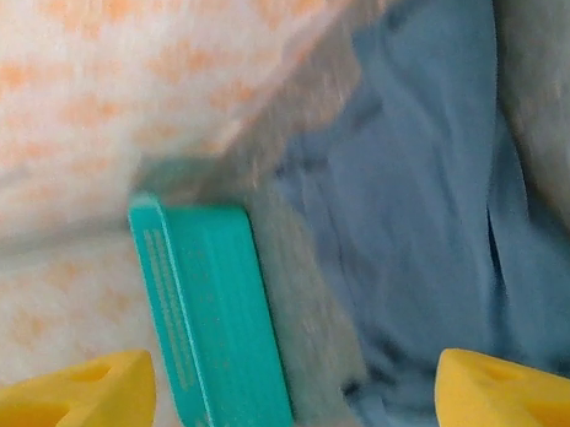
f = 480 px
In camera coordinates, the teal basket at pixel [214, 318] has a depth of 521 mm.
The distance between the camera and the point at [64, 113] comes out to 378 mm.
The camera sees the point at [133, 269] at a depth of 803 mm.
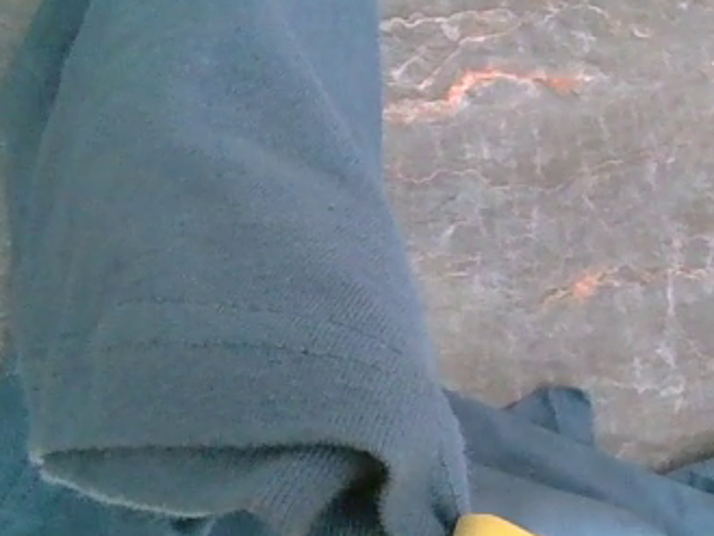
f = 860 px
In camera coordinates, the point at [72, 534] has a depth of 283 mm.
The distance between the camera and the point at [558, 118] comes out to 406 mm.
The camera sees the point at [669, 393] at a depth of 431 mm.
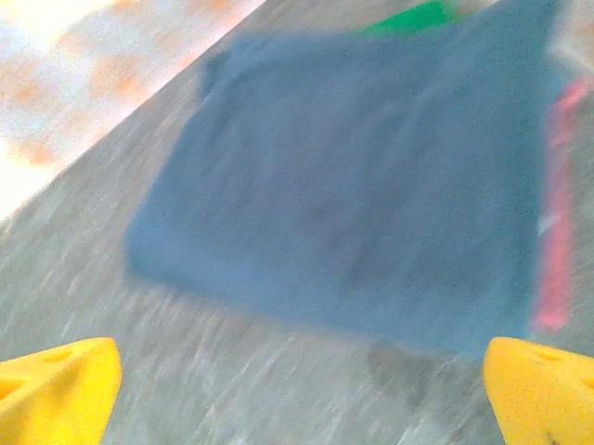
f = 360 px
In camera coordinates, the slate-blue t-shirt at pixel [371, 185] has a depth of 205 mm.
The distance between the camera and the point at [376, 407] comes out to 240 mm.
The camera sees the point at [543, 230] at a depth of 184 mm.
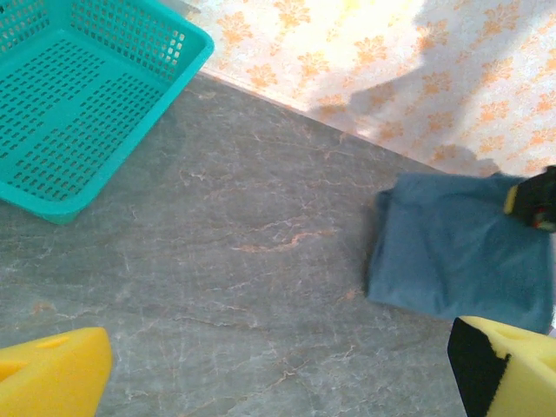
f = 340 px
In camera coordinates, the blue t-shirt at pixel [460, 252] has a depth of 459 mm.
The distance between the camera and the point at [526, 182] comes out to 395 mm.
The camera sees the point at [62, 162] at a depth of 415 mm.
